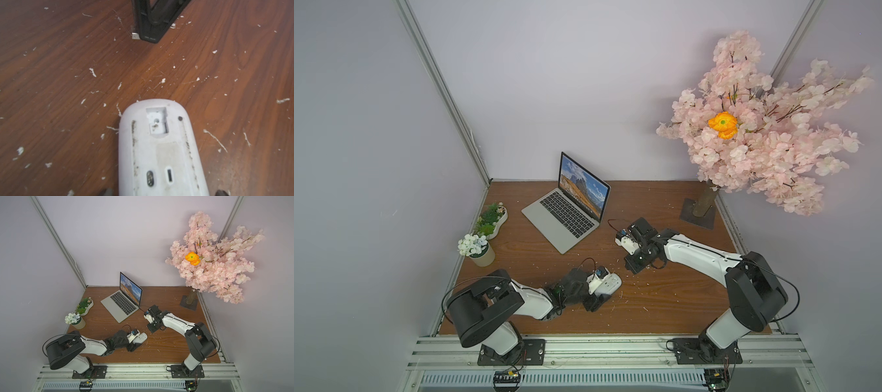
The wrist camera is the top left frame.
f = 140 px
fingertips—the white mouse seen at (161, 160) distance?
approx. 1.9 cm
